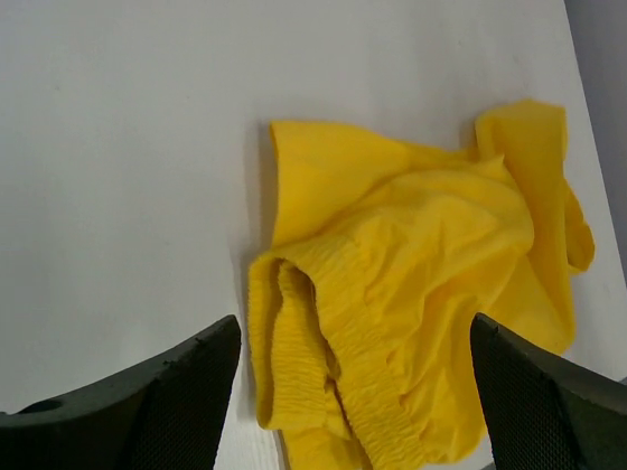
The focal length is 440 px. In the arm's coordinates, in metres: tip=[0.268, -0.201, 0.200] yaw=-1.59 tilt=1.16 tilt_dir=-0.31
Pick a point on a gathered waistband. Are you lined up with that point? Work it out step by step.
Gathered waistband: pixel (344, 358)
Spot straight below the gripper: (204, 339)
Error right in the image ≈ 0.092 m
Error up in the image ≈ -0.014 m
Image right, in the arm's axes = (cos(yaw), sin(yaw)) = (cos(-1.59), sin(-1.59)) = (-0.019, -1.000)
Image up, in the arm's axes = (-sin(yaw), cos(yaw)) = (1.000, -0.019)
Move = error right × image right + error up × image up = 0.092 × (-0.019, -1.000) + (-0.014) × (1.000, -0.019) = (-0.016, -0.092) m
New position = tip + move = (0.268, -0.201) + (-0.016, -0.092) = (0.252, -0.293) m
Length of the move = √((-0.016)² + (-0.092)²) = 0.093 m
Lined up (within 0.02 m)? 0.093 ≥ 0.02, so no
